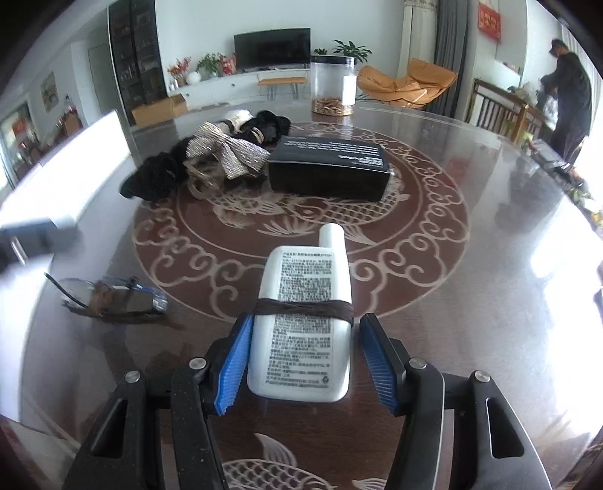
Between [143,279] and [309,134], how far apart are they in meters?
0.29

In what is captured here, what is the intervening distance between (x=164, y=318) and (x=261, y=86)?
9.009ft

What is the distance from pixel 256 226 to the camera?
0.608 ft

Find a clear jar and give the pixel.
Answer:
(333, 83)

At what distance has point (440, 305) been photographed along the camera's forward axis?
0.14 metres

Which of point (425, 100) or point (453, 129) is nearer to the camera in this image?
point (453, 129)

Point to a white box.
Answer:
(75, 181)

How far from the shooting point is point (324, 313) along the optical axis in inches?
4.13

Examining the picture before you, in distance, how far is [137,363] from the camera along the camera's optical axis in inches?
4.37

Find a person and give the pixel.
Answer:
(572, 94)

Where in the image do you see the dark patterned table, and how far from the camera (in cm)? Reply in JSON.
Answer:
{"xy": [471, 301], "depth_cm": 13.8}

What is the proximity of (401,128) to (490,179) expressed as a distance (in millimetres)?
186

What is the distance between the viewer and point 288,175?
0.20 meters

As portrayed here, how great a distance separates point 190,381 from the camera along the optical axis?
62 millimetres

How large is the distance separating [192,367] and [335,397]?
60 millimetres

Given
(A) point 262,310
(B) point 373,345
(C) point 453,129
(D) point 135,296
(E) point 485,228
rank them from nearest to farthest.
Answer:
(B) point 373,345 → (A) point 262,310 → (D) point 135,296 → (E) point 485,228 → (C) point 453,129

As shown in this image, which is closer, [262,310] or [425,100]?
[262,310]

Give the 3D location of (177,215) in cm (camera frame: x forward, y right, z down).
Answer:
(19.9, -12.6, -4.1)

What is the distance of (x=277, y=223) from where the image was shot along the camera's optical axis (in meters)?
0.19

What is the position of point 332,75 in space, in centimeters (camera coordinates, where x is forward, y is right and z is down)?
(31.5, 4.7, -32.3)

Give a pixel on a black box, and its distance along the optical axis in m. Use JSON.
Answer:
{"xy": [327, 166], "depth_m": 0.183}

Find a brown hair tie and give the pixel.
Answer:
(302,307)

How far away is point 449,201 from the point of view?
0.698ft
